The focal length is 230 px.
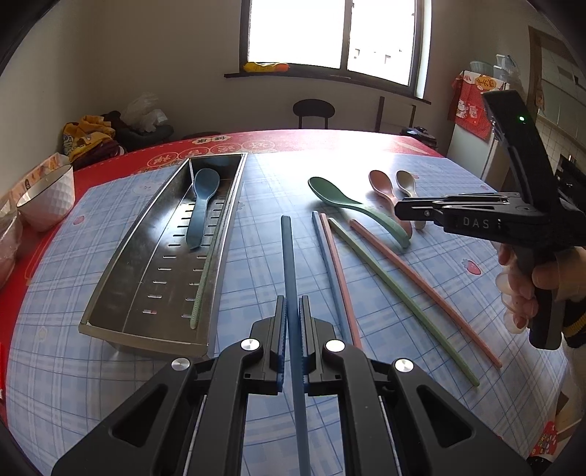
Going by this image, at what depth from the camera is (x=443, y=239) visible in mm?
242

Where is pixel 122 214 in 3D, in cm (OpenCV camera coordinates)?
(-23.9, -4.2, 25.3)

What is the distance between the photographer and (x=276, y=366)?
2.73 inches

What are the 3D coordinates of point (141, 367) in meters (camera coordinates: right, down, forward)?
(-0.106, 0.087, 0.115)

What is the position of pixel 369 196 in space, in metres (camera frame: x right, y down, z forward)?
(0.113, -0.069, 0.308)

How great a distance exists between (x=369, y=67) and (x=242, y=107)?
1.010m

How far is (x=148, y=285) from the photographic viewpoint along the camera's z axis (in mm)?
170

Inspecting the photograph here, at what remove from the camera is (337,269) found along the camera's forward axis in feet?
0.629

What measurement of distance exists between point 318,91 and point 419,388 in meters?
1.466

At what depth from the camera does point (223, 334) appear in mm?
146

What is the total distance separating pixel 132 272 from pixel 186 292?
54mm

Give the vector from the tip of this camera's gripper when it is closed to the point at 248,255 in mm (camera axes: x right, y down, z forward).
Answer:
(-40, -24, 77)

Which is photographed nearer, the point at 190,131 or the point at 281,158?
the point at 281,158

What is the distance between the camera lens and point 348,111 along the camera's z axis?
1273mm

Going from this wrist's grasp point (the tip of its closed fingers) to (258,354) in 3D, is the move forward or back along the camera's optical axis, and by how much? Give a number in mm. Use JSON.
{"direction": "back", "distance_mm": 58}

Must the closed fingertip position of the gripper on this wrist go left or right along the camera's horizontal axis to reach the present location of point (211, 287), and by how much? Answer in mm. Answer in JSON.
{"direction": "left", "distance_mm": 48}

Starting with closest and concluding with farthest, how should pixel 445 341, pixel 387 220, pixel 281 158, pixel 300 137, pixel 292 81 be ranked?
pixel 445 341 < pixel 387 220 < pixel 281 158 < pixel 300 137 < pixel 292 81

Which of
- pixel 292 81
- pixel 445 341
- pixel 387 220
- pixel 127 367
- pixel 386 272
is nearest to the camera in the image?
pixel 127 367

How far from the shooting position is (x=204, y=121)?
3.499 ft

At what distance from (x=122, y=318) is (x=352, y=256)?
0.214 m

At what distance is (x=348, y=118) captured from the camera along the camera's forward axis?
4.291ft

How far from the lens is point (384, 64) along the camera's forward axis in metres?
1.205

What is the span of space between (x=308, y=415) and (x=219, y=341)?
0.256 feet

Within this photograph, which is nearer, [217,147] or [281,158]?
[281,158]

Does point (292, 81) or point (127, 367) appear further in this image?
point (292, 81)

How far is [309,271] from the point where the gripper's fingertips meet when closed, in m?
0.069

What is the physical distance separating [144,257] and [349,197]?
26.3 cm
